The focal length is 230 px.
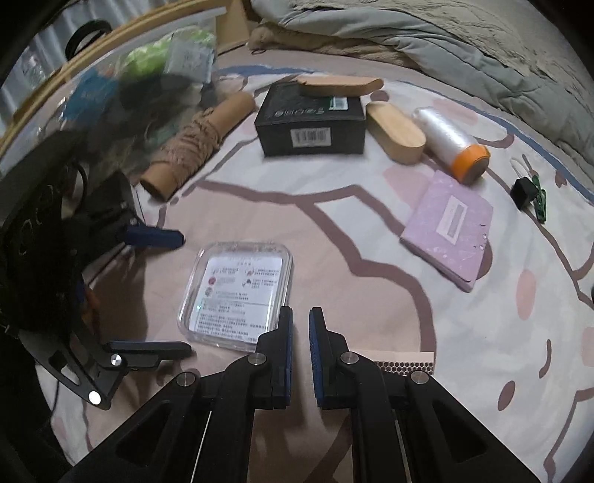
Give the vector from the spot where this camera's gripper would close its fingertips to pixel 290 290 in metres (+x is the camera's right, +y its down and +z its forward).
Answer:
(-0.006, -0.014, 0.016)

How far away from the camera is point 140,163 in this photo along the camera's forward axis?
0.261 meters

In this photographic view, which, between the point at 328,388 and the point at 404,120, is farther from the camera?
the point at 404,120

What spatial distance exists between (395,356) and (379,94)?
0.931 feet

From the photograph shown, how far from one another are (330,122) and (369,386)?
7.55 inches

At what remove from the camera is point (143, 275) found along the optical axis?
0.172m

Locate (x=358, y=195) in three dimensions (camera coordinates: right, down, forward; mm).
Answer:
(47, -48, 176)

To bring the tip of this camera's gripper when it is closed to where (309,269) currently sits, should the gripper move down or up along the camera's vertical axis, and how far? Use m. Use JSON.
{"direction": "up", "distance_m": 0.027}

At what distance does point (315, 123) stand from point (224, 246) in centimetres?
13.0

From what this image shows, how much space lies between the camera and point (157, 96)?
217mm

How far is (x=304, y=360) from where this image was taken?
0.122 m

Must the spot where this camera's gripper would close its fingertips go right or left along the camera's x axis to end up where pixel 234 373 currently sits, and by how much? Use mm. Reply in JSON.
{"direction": "left", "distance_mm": 23}

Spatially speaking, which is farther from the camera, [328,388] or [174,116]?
[174,116]

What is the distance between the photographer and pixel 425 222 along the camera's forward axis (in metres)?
0.149

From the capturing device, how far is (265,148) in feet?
0.677

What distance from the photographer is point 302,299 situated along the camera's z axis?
0.464 ft

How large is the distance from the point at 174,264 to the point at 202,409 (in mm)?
139

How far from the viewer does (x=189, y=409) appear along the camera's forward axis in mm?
53

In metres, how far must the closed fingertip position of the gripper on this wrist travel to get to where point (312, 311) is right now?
0.017

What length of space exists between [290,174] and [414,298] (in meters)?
0.146

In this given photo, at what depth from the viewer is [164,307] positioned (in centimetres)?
15.3

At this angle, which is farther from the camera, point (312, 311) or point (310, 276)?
point (310, 276)

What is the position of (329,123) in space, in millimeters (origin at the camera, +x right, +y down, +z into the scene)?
(26, -114, 174)

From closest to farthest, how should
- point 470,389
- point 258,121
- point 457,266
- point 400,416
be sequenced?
1. point 400,416
2. point 470,389
3. point 457,266
4. point 258,121

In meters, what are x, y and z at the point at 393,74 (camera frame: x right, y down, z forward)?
(0.198, -0.378, 0.338)

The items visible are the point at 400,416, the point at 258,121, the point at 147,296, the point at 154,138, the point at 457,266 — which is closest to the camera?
the point at 400,416

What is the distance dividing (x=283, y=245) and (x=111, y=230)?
14.2cm
